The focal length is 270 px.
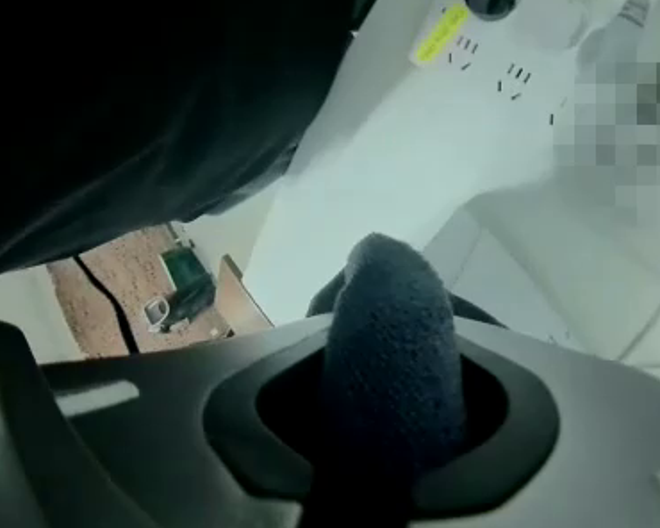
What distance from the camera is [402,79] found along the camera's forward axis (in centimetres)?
19.7

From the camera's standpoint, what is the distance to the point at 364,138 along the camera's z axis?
266mm

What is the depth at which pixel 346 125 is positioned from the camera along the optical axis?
0.894 ft

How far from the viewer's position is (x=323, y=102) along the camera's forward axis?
0.275m

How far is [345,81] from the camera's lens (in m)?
0.241

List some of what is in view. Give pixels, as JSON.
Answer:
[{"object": "dark fuzzy cloth", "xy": [393, 339]}]

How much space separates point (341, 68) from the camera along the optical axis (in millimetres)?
234

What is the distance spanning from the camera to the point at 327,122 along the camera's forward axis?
0.947 ft
